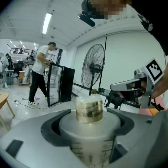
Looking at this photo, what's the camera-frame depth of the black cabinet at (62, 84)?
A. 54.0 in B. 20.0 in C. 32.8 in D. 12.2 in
A.
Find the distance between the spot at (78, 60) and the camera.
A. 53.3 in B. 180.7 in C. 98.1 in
C.
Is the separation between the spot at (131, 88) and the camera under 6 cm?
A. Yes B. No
B.
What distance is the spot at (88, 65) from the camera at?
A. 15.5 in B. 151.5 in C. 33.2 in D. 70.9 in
C.
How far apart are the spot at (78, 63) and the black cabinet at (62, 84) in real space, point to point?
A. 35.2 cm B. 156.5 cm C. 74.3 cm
B.
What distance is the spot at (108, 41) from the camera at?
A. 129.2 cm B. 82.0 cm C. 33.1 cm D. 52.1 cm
A.
